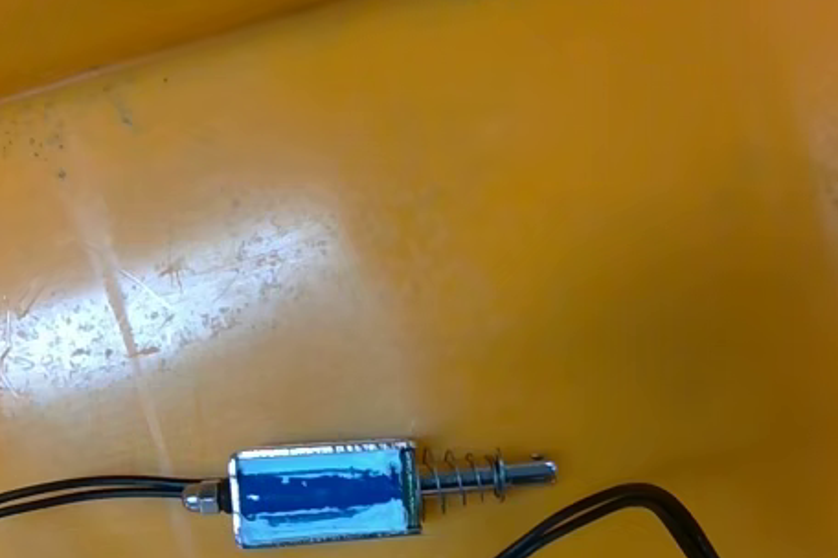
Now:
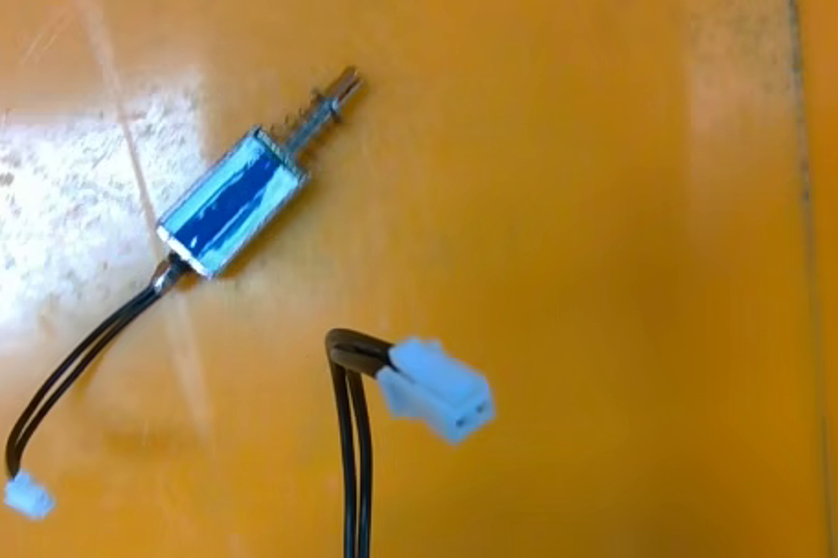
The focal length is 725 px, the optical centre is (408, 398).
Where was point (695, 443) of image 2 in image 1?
out of view
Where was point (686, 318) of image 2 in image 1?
out of view
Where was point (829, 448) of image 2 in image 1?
out of view
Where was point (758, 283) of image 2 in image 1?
out of view
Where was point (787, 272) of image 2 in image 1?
out of view
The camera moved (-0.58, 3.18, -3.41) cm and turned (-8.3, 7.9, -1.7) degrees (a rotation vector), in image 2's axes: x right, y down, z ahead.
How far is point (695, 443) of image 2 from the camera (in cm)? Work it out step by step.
Same point in image 1: out of view, so can't triangulate
Estimated depth ≈ 18.2 cm
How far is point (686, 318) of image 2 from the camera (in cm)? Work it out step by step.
Same point in image 1: out of view, so can't triangulate
Estimated depth ≈ 17.5 cm
